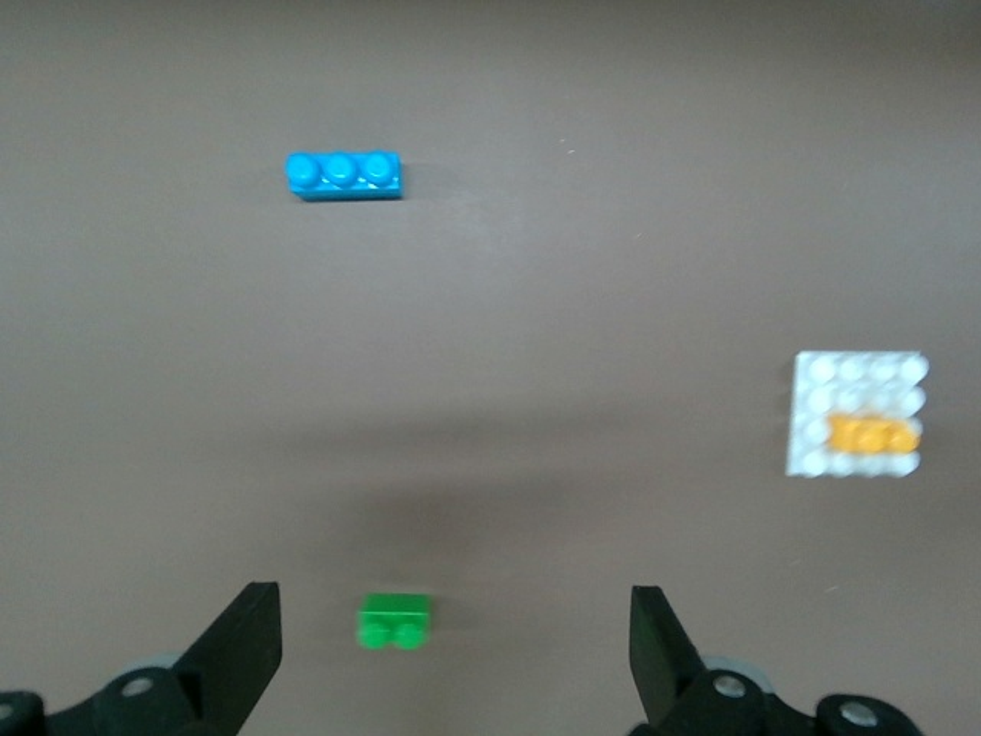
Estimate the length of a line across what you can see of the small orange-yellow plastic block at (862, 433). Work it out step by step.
True size ≈ 7.8 cm
Endpoints: (831, 433), (915, 433)
Apparent size = 915 - 831 = 84 px
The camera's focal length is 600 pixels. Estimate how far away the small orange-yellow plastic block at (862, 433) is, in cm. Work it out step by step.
Depth = focal length · true size / apparent size = 600 · 7.8 / 84 = 55.7 cm
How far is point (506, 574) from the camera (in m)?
0.613
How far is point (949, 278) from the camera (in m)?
0.603
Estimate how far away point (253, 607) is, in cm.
13.5
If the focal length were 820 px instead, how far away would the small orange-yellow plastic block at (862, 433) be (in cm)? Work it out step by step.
Depth = focal length · true size / apparent size = 820 · 7.8 / 84 = 76.1 cm
